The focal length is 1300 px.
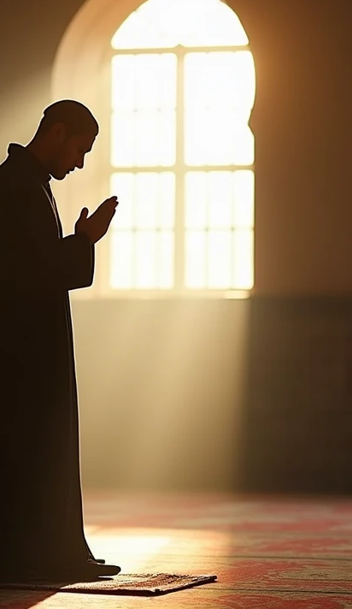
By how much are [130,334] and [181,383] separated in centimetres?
53

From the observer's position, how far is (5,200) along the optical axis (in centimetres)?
448

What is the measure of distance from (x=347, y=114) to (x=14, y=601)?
249 inches

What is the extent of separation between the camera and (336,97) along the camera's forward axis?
31.3 ft

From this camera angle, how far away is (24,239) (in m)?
4.46

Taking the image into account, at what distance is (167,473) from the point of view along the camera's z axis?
31.7ft

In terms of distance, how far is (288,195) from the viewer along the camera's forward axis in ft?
31.4

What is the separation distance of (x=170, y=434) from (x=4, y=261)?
5366 millimetres

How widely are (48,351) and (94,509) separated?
335cm

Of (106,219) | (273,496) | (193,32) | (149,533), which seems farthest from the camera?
(193,32)

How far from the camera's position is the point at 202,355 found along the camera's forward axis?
9.64 m

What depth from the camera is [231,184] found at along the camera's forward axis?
33.4ft

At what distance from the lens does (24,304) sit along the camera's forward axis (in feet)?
14.6

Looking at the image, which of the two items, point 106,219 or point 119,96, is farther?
point 119,96

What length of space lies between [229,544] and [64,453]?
149 cm

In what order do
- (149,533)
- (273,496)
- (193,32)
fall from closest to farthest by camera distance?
(149,533)
(273,496)
(193,32)

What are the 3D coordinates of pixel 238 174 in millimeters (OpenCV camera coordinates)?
(489, -1015, 10155)

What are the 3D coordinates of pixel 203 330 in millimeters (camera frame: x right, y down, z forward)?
(206, 193, 9626)

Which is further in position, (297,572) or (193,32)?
(193,32)

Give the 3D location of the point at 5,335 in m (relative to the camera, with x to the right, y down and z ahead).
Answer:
(-0.58, 0.11, 4.44)

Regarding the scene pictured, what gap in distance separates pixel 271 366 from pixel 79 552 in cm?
520

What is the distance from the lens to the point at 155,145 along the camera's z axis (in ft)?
34.1
